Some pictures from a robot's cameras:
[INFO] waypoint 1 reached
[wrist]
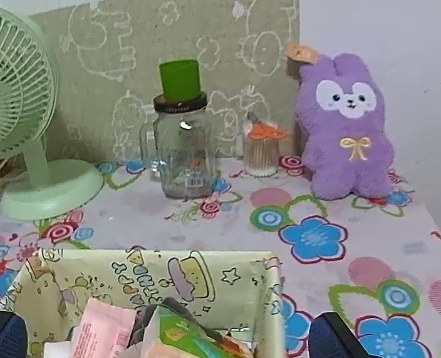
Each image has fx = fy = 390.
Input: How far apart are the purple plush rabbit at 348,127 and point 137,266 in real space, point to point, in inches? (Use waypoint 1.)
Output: 14.2 in
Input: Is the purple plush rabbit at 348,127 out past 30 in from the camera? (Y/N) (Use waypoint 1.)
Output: N
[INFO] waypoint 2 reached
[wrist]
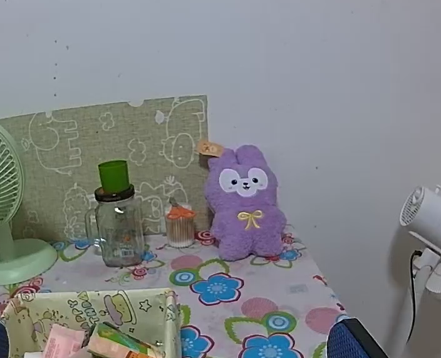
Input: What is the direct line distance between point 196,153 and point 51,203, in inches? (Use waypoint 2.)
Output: 13.1 in
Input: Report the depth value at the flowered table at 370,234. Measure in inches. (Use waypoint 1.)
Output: 17.9 in
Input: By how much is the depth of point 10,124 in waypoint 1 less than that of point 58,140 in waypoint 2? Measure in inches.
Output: 12.9 in
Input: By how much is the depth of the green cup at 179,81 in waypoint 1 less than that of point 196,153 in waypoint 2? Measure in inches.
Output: 12.1 in
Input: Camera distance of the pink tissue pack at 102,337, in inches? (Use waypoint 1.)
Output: 9.9 in
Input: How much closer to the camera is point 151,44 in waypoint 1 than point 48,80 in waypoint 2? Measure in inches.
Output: 4.8 in
